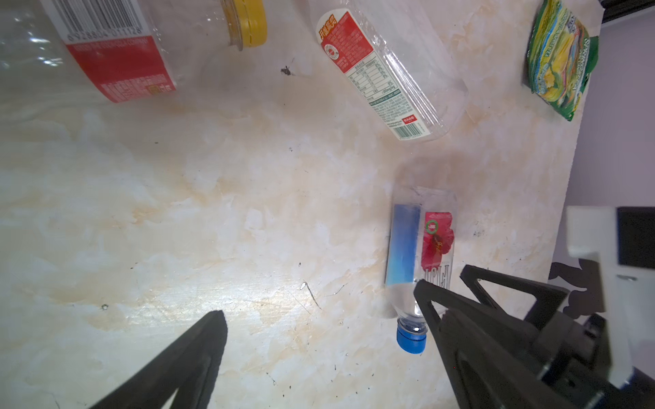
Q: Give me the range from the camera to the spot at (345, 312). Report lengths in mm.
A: Its depth is about 247 millimeters.
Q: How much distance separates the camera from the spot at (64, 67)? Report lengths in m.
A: Its depth is about 0.099 meters.
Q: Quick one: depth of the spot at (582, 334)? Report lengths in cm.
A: Roughly 14.4 centimeters.
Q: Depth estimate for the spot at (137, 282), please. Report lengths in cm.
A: About 16.3 centimeters.
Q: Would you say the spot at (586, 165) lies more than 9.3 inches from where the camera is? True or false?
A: True
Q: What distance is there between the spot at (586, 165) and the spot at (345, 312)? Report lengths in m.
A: 0.597 meters or so.
